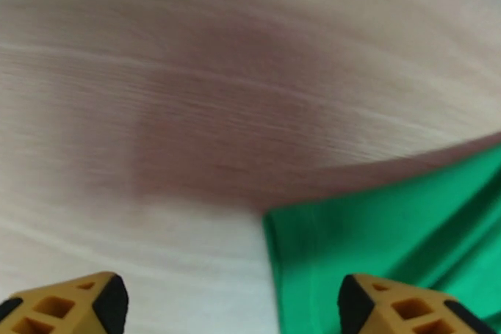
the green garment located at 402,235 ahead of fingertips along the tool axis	33 mm
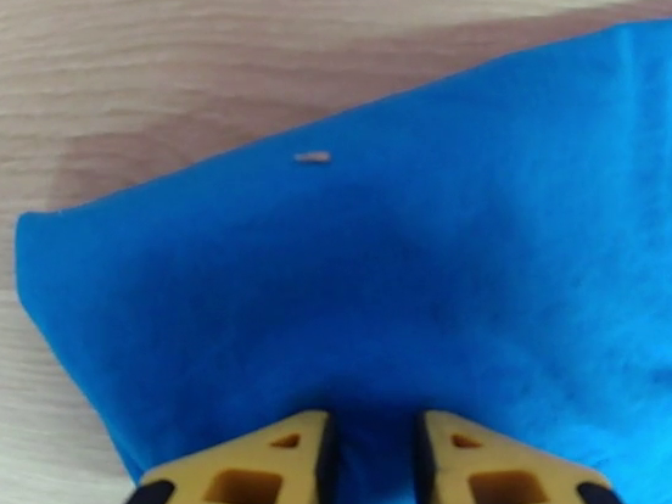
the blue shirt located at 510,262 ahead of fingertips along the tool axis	19 mm
